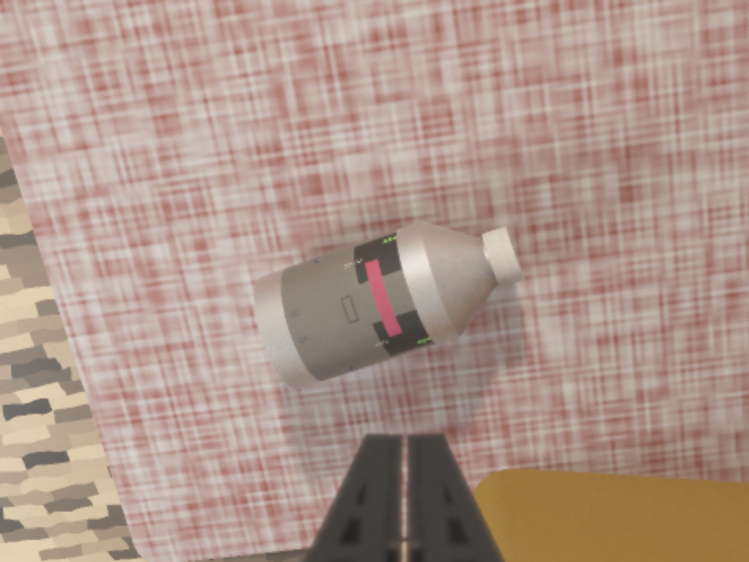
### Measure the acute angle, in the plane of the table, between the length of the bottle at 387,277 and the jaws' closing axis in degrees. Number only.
21

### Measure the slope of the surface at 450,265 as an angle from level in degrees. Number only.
46

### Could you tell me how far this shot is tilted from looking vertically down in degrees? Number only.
22

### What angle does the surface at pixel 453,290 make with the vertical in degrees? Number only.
54

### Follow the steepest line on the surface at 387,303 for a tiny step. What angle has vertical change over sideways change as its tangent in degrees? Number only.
15

